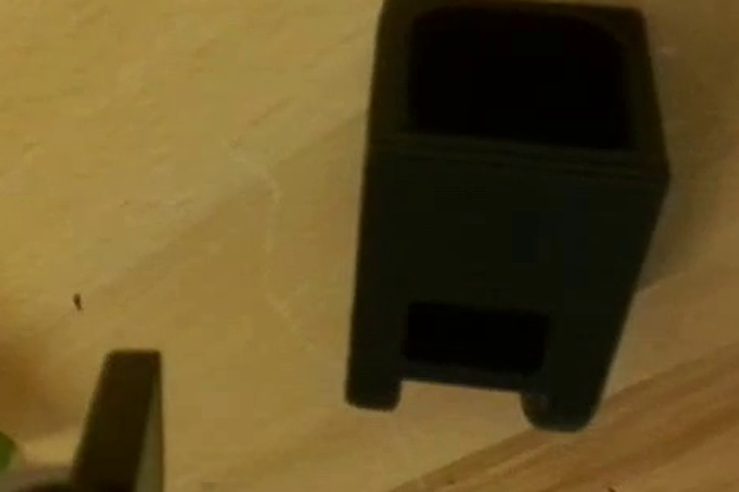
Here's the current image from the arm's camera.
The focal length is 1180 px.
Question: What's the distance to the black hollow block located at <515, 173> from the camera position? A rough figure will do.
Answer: It's about 17 centimetres away.

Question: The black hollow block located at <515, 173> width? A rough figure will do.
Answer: 4 centimetres wide.

